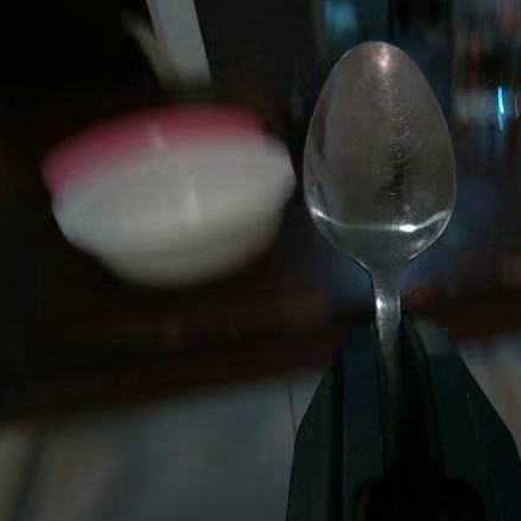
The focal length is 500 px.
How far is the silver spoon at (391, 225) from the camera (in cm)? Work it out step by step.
Actual size ≈ 3.4 cm
Opposite edges: (316, 225), (445, 225)
Size in the image = 445 − 316 = 129 px
Depth = focal length × actual size ÷ size in the image = 500 × 3.4 ÷ 129 = 13.2 cm
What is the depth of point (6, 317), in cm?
29.1
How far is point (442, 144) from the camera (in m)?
0.127
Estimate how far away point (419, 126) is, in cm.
12.4
